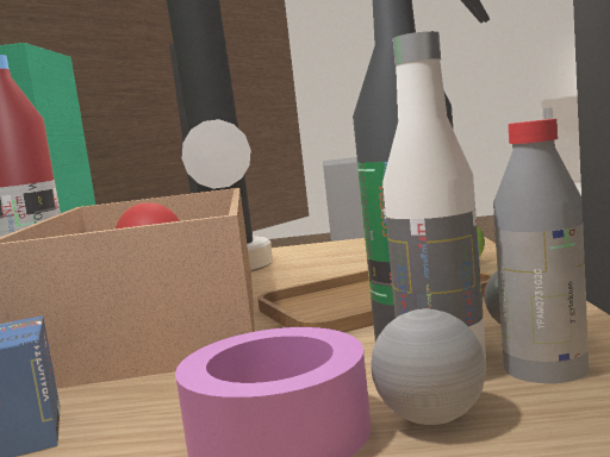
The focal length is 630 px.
is the bottle at [540, 261] nearer to camera compared to the ball at [428, 367]
Reply YES or NO. NO
Camera-to-point at [433, 221] range? Roughly is fine. Write numbers in words. forty centimetres
whats closer to the camera the point at [503, 226] or the point at [325, 387] the point at [325, 387]
Is the point at [444, 217] less than 19 centimetres away from where the picture was taken? Reply YES or NO. NO
Report the depth value at the point at [348, 175]. Roughly is fine. Write numbers in words. two hundred eighty-six centimetres
Say the depth of the point at [199, 164]. Roughly is fine. Write numbers in words. eighty-three centimetres
i need the depth for the point at [368, 182]
Roughly is fine. Write numbers in words. forty-eight centimetres
